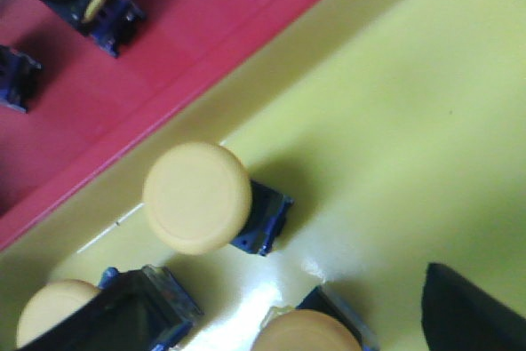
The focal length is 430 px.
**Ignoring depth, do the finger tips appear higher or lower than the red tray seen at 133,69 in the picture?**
The finger tips are lower in the picture.

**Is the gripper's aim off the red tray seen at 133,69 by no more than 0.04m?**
No.

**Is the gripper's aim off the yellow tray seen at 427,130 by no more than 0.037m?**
No.

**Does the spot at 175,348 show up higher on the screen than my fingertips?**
No.

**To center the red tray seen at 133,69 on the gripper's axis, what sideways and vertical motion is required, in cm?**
It's 8.4cm to the left and 4.5cm up in the gripper's frame.

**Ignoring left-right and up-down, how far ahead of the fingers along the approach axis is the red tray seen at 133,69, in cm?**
15.4cm in the pointing direction.

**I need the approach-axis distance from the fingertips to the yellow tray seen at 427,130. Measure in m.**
The yellow tray seen at 427,130 is 0.103m ahead.

